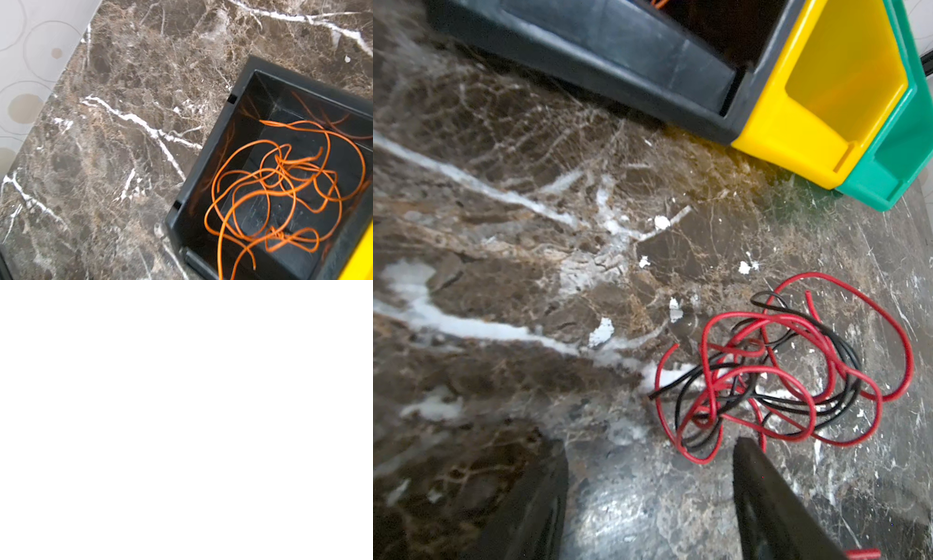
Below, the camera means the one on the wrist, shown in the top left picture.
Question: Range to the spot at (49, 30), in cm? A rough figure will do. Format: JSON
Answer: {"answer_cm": 48}

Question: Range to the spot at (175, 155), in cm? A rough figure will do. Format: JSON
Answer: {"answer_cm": 31}

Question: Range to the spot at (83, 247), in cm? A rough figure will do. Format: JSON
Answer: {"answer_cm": 36}

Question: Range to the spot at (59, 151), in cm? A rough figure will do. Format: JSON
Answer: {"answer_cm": 42}

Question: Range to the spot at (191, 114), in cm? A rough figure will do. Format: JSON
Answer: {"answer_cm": 31}

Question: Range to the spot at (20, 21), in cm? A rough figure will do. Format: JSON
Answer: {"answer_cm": 44}

